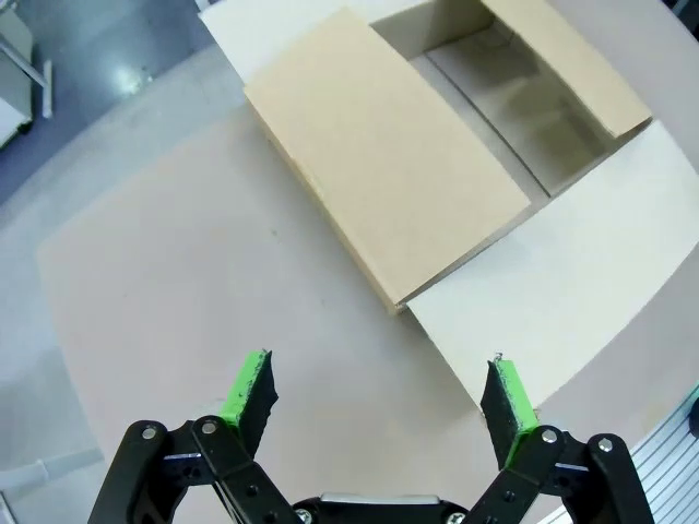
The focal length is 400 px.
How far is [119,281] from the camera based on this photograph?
407 mm

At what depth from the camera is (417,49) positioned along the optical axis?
43.2cm

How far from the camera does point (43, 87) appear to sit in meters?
1.33

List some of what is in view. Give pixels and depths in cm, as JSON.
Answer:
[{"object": "box", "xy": [382, 164], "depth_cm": 28.8}]

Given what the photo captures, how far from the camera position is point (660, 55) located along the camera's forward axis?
1.432 ft

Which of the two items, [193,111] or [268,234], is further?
[193,111]

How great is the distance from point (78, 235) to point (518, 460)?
0.52m

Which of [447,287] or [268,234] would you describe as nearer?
[447,287]

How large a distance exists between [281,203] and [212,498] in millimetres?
328

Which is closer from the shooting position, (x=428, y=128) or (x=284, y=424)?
(x=428, y=128)

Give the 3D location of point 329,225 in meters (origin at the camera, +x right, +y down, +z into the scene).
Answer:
(-0.021, -0.043, 0.405)

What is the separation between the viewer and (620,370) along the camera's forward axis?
0.36 metres

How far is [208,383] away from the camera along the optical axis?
0.38m

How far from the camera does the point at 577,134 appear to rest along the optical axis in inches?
16.09

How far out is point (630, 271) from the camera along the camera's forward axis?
27.0 centimetres

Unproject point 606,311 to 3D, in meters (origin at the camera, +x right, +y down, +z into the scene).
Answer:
(0.202, 0.035, 0.265)

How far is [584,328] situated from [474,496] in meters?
0.21

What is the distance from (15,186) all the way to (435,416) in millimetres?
1831
